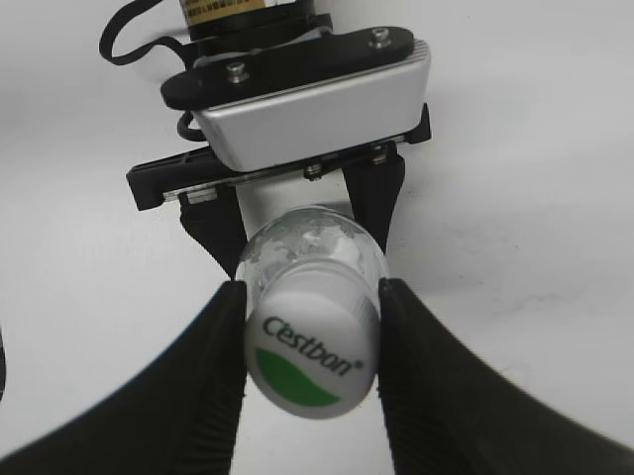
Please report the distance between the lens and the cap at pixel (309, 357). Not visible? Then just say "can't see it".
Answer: Somewhere near 100 mm.
